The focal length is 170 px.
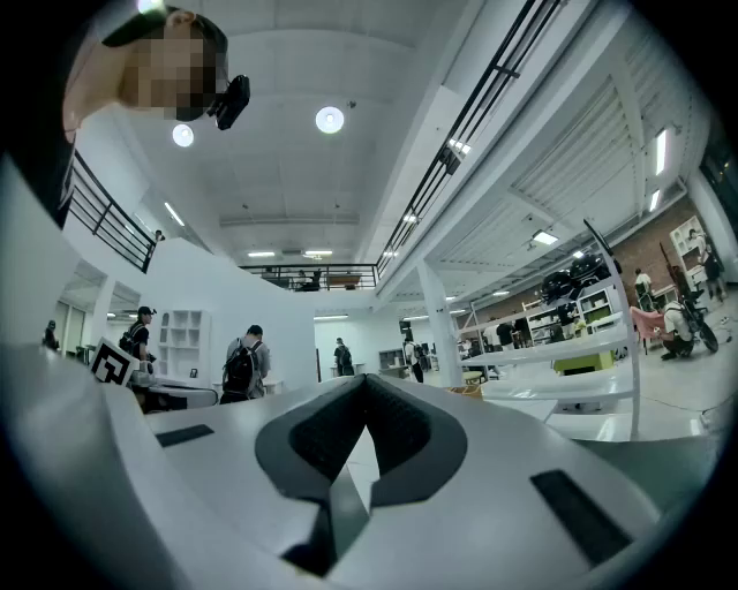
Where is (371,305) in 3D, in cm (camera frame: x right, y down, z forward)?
(10.2, 47.5, 558.3)

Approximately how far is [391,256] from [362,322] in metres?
2.475

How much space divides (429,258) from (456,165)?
5.073ft

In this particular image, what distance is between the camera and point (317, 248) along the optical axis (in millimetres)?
7838

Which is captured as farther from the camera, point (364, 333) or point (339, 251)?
point (339, 251)

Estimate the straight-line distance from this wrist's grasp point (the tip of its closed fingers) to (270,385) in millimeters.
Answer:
2647

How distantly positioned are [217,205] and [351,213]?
495.6cm

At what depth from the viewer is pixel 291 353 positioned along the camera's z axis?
2.646 meters

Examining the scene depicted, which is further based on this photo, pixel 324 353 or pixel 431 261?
pixel 324 353

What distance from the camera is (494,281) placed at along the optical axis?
1591mm

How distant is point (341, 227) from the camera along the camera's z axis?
687.3 centimetres

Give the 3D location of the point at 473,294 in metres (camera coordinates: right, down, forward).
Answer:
(1.350, 0.041, 2.047)

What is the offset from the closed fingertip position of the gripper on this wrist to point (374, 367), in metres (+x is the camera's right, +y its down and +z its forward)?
(0.183, 2.385, 5.209)

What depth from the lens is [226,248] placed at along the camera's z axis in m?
6.620

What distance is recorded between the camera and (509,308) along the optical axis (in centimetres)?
523.7

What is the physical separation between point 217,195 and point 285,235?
3036 millimetres

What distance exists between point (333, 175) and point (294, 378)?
540.1 cm

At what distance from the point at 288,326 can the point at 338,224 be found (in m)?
5.062

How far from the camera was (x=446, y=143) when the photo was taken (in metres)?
2.002

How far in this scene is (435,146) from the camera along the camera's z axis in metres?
3.807

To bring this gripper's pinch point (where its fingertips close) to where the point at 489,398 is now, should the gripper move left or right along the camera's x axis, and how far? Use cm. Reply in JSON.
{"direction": "right", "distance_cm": 132.6}

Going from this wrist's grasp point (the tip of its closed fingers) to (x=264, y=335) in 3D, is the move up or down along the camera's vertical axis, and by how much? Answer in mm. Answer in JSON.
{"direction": "down", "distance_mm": 692}

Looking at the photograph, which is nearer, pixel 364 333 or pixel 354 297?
pixel 354 297

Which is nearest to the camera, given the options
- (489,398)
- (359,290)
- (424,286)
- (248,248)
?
(489,398)

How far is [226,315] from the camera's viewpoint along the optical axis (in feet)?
8.168

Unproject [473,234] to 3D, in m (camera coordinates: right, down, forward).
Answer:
(1.736, -0.944, 2.558)

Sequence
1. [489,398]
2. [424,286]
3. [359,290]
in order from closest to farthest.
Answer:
[489,398]
[424,286]
[359,290]
